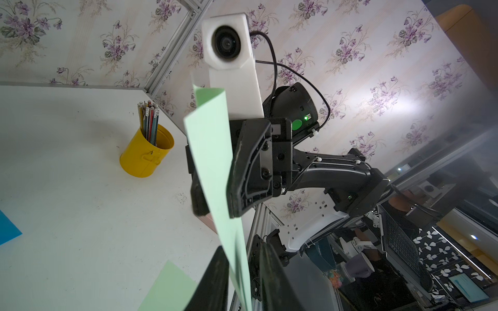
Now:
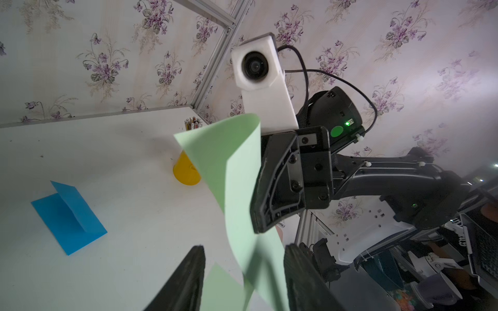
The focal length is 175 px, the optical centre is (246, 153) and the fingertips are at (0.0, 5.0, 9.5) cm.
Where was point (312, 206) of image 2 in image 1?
[276, 194]
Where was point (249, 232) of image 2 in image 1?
[225, 216]
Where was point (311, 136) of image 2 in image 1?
[276, 126]
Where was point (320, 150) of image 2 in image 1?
[284, 141]
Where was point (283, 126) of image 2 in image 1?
[249, 114]
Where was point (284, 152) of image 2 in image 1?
[259, 137]
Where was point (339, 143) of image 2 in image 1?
[298, 136]
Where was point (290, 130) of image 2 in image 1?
[260, 118]
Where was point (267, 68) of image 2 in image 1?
[239, 47]
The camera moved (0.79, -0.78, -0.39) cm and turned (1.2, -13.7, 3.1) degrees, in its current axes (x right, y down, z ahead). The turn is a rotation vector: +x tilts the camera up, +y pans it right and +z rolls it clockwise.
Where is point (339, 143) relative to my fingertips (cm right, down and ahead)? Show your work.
Match in image 1: (298, 136)
Lens distortion: small
With the camera's turn undone = (298, 136) rotated by (-1.2, 13.7, -3.1) degrees = (347, 134)
Parallax in y = 134 - 143 = -9 px, too small to triangulate
Estimated depth ≈ 23.1 cm
Right of the camera ≈ 12.4 cm
Down from the camera ≈ -1.2 cm
From the fingertips = (right, down, depth) - fingertips = (12.4, -1.2, 23.1) - (0.0, 5.0, 9.5) = (12.4, -6.2, 13.6) cm
Between the fingers? no
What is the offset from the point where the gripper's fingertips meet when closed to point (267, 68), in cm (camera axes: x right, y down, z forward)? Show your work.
Match in image 1: (239, 47)
Lens distortion: small, but non-square pixels can throw off triangulation
Estimated depth ≈ 14.2 cm
Right of the camera ≈ 1.7 cm
Down from the camera ≈ -6.5 cm
From the fingertips = (right, down, depth) - fingertips = (1.7, -6.5, 14.2) - (0.0, 5.0, 9.5) = (1.7, -11.5, 4.7) cm
Between the fingers? no
